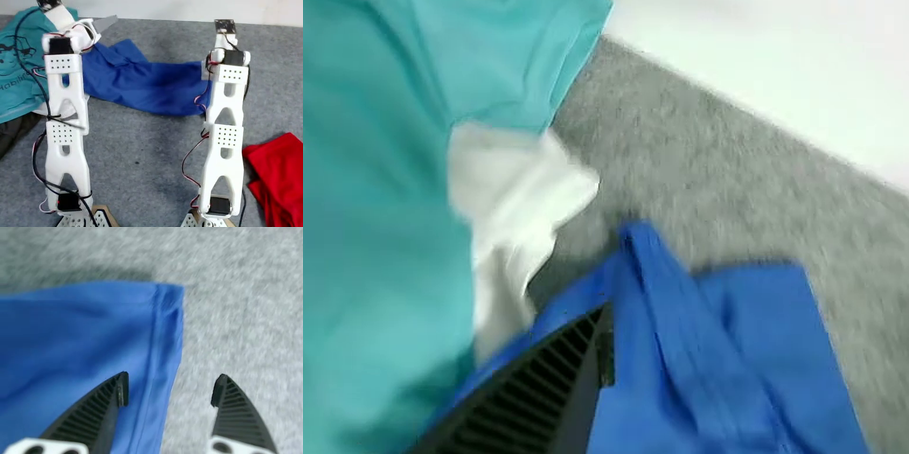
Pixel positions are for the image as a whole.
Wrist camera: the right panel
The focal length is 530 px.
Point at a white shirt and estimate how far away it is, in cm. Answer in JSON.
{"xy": [512, 215], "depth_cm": 22.4}
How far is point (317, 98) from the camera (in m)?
0.211
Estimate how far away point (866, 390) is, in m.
0.250
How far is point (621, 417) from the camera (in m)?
0.218
